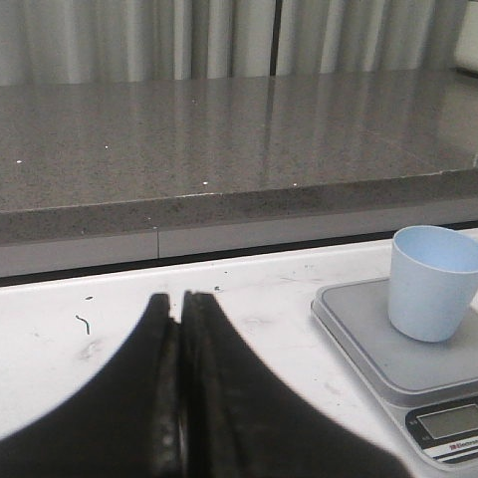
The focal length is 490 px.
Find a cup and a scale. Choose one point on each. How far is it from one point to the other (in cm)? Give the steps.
Cup: at (444, 279), depth ~ 39.0 cm
Scale: at (439, 390), depth ~ 38.9 cm
Offset across the image ~ 8.8 cm
Depth offset = 39.0 - 38.9 = 0.1 cm
Distance = sqrt(offset across the image**2 + depth offset**2) = sqrt(8.8**2 + 0.1**2) = 8.8 cm
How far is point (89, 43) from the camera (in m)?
1.107
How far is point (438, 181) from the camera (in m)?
0.642
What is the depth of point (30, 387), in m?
0.435
